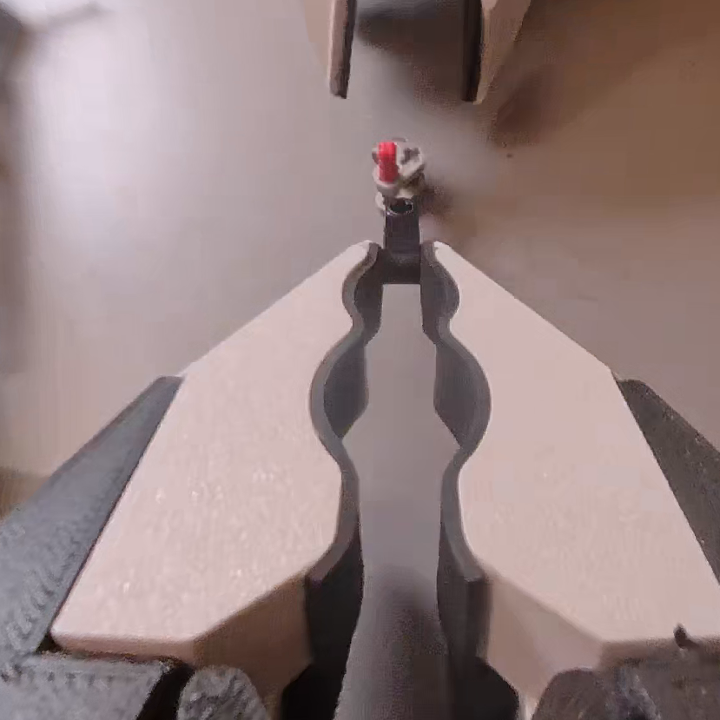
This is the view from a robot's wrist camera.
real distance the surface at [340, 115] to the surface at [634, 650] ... 16.8 cm
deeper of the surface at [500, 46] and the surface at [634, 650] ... the surface at [500, 46]
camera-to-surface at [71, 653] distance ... 6.8 cm
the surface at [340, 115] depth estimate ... 19.7 cm
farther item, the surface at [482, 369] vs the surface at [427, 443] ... the surface at [427, 443]
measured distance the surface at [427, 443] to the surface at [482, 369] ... 7.1 cm
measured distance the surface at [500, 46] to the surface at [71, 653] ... 15.7 cm
